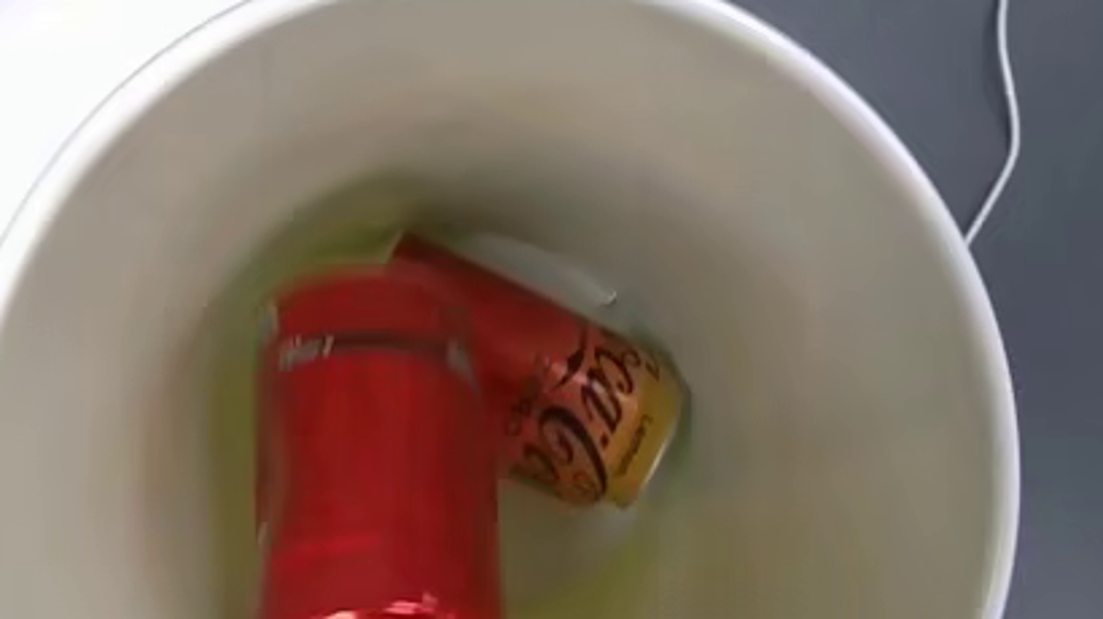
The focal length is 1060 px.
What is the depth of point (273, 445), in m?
0.296
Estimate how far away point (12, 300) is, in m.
0.190
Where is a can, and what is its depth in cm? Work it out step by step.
Location: (377, 450)
Edges: (257, 503), (497, 509)
Size in pixels = √((497 - 257)² + (509 - 503)²) = 240 px
Actual size ≈ 6.7 cm
Distance from the camera = focal length · actual size / size in pixels = 1060 · 6.7 / 240 = 29.6 cm
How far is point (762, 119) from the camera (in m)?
0.226
